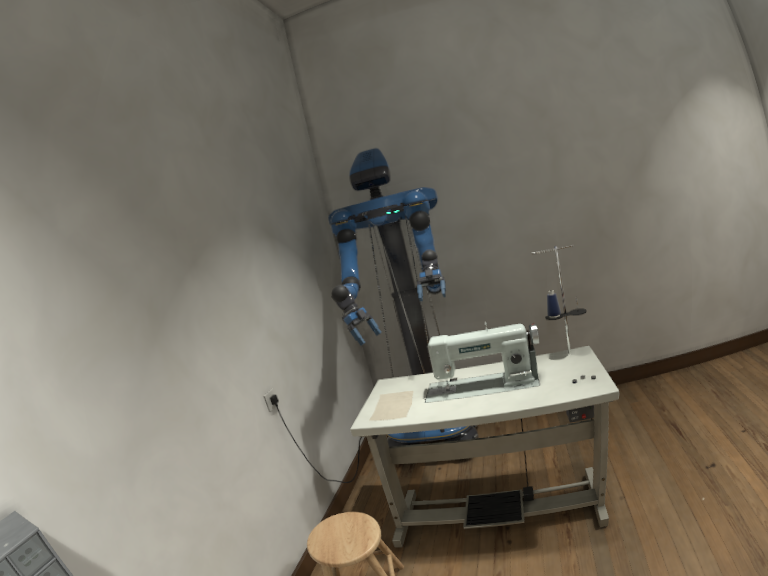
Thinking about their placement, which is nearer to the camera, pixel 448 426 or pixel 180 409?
pixel 180 409

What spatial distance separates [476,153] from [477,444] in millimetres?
1790

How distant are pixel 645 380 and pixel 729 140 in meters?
1.918

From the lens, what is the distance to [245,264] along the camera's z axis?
5.595ft

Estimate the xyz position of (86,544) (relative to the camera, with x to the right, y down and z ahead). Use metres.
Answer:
(-0.782, 0.674, 0.660)

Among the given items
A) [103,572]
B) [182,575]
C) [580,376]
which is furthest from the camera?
[580,376]

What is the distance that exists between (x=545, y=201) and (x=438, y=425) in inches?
66.94

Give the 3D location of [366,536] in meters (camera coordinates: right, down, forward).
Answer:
(-0.065, 0.923, 1.255)

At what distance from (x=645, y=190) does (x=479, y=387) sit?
1.851m

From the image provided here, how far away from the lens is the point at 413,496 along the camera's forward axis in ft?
6.434

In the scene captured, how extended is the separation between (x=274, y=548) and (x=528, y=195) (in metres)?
2.471

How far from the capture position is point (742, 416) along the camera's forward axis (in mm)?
1581

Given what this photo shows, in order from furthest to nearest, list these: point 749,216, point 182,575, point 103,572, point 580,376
1. point 749,216
2. point 580,376
3. point 182,575
4. point 103,572

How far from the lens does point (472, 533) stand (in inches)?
64.11

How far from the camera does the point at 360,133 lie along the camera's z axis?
8.467ft

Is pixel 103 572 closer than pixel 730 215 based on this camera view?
Yes

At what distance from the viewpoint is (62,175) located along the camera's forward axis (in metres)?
0.831

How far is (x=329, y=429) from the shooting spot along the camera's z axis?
84.93 inches

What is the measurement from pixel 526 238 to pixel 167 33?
7.811 feet

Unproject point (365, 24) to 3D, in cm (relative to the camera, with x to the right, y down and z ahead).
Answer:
(-13.3, -189.6, 238.0)

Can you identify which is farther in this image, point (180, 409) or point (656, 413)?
point (656, 413)

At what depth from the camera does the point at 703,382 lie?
2.080 m

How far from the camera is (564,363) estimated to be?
1572mm
